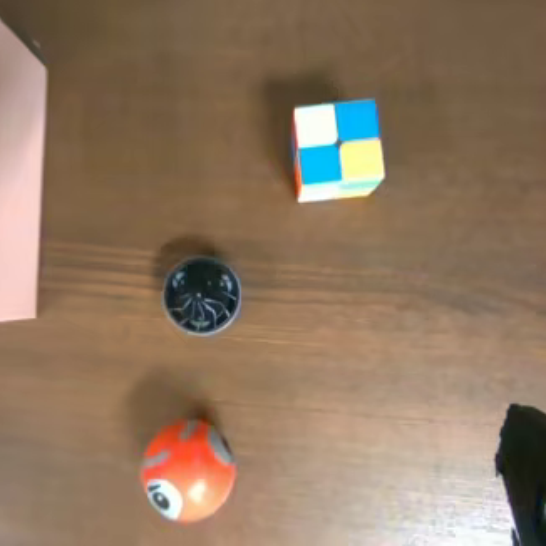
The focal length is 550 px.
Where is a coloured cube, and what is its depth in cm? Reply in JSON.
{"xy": [335, 149], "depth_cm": 33.2}
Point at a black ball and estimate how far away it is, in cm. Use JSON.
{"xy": [201, 293], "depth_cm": 36.0}
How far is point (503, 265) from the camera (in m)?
0.365
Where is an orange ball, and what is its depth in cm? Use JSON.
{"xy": [185, 471], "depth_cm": 31.6}
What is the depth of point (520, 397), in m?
0.355
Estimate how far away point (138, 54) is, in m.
0.404
